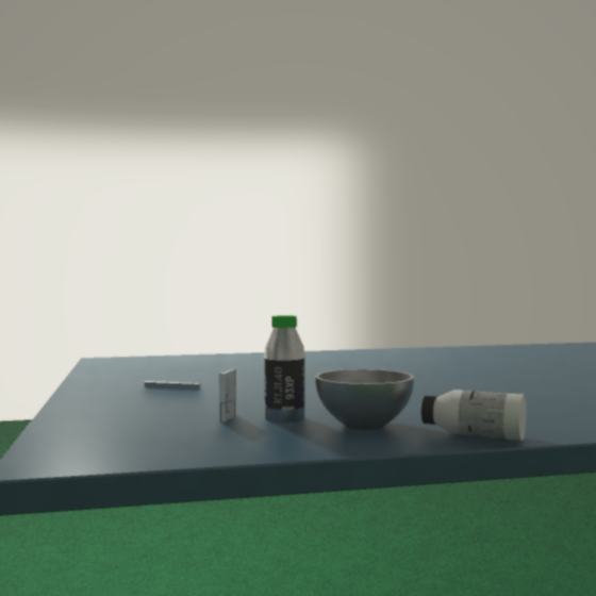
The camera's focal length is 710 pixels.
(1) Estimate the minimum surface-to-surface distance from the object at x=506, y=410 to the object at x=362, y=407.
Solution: About 0.016 metres.
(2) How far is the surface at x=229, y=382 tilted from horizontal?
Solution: About 90°.
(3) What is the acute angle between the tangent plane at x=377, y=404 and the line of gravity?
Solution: About 24°.
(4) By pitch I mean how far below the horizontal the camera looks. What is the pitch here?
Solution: About 2°.
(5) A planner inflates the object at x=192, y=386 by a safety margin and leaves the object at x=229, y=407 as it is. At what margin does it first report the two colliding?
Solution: About 0.191 metres.
